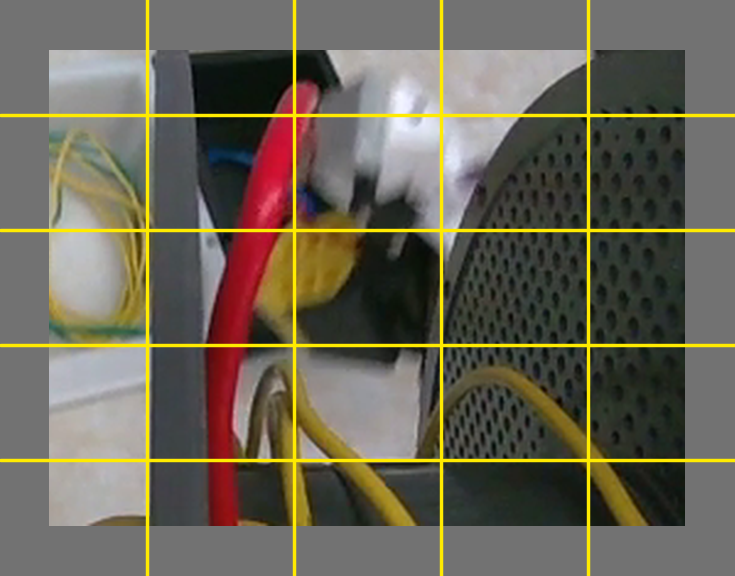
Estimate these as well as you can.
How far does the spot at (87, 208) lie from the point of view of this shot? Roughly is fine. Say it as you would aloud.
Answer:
Fifty-eight centimetres
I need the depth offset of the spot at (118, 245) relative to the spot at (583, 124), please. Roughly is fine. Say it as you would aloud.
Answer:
Forty-three centimetres
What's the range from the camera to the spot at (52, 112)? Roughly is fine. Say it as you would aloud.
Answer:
Fifty-four centimetres
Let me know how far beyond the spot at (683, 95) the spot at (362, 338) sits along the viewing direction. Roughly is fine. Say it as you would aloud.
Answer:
Twenty-eight centimetres
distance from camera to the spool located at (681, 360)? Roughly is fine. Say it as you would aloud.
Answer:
Thirteen centimetres
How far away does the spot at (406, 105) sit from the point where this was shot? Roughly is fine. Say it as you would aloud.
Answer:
Thirty-four centimetres
